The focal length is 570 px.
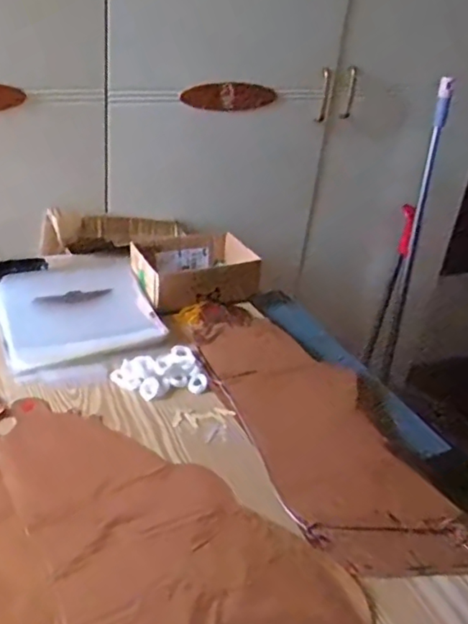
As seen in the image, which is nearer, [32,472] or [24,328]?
[32,472]

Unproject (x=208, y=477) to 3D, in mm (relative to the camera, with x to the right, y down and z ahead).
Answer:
(-29, 179, 635)

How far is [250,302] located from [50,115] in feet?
1.572

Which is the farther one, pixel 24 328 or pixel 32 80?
pixel 32 80

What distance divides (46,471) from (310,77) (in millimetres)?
972

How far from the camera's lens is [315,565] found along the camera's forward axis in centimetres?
55.7

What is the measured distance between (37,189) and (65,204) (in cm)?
5.8

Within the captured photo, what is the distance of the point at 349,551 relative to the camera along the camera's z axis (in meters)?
0.579

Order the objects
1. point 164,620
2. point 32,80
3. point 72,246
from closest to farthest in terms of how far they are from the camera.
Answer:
point 164,620, point 32,80, point 72,246

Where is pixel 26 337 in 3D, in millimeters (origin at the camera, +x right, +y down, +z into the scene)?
(-293, 36, 791)

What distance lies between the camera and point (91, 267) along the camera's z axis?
3.189 ft

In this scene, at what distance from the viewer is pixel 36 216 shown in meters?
1.028

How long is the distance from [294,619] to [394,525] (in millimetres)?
154

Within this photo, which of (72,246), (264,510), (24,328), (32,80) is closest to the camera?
(264,510)

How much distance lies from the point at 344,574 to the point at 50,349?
0.464 metres

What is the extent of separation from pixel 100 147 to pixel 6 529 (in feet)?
2.262

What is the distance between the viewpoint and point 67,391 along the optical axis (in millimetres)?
724

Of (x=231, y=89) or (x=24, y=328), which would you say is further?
(x=231, y=89)

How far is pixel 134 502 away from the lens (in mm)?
588

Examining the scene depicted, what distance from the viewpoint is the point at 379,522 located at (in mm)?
611

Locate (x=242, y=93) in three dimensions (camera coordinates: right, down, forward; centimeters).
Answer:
(1.8, -43.6, 111.3)

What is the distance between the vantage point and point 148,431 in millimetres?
686

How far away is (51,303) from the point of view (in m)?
0.864
